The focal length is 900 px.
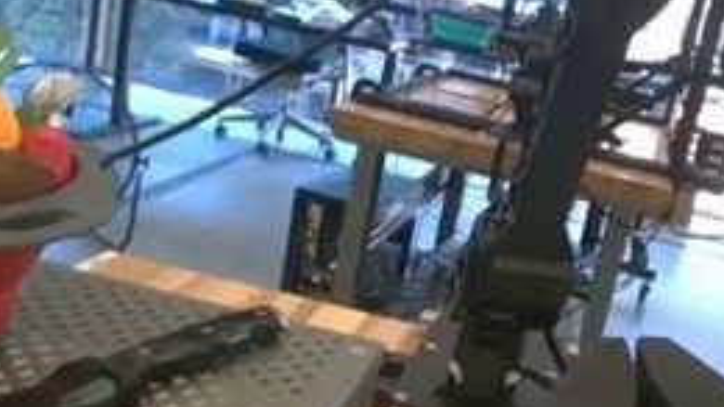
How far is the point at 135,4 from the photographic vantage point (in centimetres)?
445.6

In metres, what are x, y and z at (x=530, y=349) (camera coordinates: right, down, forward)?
(0.133, 0.116, 0.706)

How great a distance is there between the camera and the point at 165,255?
3.20 m

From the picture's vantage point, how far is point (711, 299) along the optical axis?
348.0cm

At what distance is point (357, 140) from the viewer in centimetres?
195.0

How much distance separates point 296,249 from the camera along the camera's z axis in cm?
260.2

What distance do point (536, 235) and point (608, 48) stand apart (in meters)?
0.15

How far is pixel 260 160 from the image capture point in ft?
14.95

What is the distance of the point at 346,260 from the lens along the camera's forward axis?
2.00 meters

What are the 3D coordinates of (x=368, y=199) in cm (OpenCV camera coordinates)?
(2.2, -0.9, 197.3)

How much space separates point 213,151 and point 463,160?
2.83 m

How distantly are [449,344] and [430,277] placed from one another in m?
2.03

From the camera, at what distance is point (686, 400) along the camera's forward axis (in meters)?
0.08

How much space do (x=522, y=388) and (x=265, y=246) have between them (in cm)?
271.9

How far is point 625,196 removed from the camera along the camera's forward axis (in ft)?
6.39

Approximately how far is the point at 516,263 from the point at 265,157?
157.93 inches

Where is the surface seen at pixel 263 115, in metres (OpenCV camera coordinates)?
(-0.457, -0.427, 4.633)
